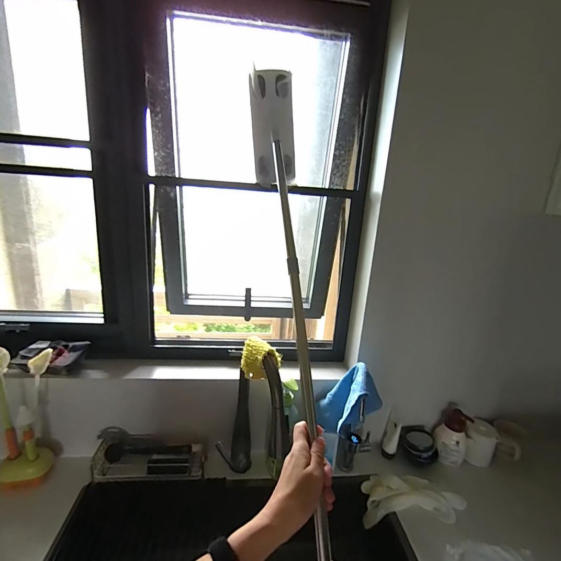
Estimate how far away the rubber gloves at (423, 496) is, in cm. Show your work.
Endpoints: (365, 512), (466, 505)
Physical size ≈ 25.7 cm
Size in the image = √((466 − 365)² + (512 − 505)²) = 101 px
Focal length ≈ 320 px
Distance from the camera = focal length × physical size / size in the image = 320 × 25.7 / 101 = 81.4 cm
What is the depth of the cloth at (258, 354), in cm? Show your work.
Endpoints: (256, 336), (256, 379)
Physical size ≈ 9.5 cm
Size in the image = 379 − 336 = 43 px
Distance from the camera = focal length × physical size / size in the image = 320 × 9.5 / 43 = 70.7 cm
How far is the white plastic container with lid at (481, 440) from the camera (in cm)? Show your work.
Endpoints: (481, 419), (481, 467)
Physical size ≈ 13.9 cm
Size in the image = 467 − 419 = 48 px
Distance from the camera = focal length × physical size / size in the image = 320 × 13.9 / 48 = 92.7 cm
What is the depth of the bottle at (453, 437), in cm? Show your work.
Endpoints: (458, 408), (444, 464)
Physical size ≈ 16.6 cm
Size in the image = √((458 − 444)² + (464 − 408)²) = 58 px
Distance from the camera = focal length × physical size / size in the image = 320 × 16.6 / 58 = 91.6 cm
